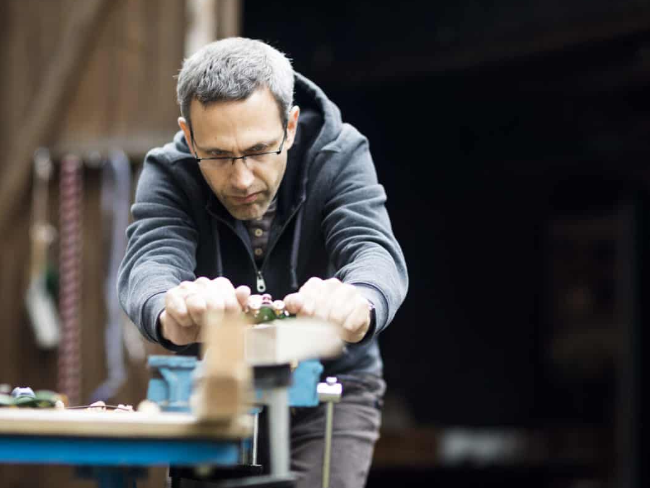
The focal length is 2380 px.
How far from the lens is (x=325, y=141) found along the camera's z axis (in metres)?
5.04

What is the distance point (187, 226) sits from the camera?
491cm

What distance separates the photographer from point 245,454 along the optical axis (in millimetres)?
4851

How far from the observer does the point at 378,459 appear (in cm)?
1540

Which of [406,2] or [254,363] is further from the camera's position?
[406,2]

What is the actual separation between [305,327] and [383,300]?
0.70 meters

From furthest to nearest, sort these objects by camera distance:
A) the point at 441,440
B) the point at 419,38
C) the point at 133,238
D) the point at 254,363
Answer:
1. the point at 441,440
2. the point at 419,38
3. the point at 133,238
4. the point at 254,363

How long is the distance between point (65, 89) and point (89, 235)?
2.06 ft

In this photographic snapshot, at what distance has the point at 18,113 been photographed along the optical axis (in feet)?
33.8

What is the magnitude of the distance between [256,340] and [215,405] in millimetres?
391

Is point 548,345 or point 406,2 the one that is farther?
point 548,345

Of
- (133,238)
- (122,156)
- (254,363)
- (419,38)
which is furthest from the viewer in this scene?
(419,38)

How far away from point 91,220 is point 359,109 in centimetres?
548

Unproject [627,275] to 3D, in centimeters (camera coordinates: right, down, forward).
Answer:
(193, 20, 1514)

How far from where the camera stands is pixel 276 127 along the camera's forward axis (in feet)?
14.7

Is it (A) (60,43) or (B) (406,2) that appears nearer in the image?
(A) (60,43)

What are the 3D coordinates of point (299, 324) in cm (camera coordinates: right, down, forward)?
(-4, 12, 359)

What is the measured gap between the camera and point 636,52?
11.8 metres

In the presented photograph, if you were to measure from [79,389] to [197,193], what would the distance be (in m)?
4.91

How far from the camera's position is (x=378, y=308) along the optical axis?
4218mm

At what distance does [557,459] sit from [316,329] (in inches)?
525

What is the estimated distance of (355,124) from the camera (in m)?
15.3

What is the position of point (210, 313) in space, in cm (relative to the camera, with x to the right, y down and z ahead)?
(-19, 11, 386)
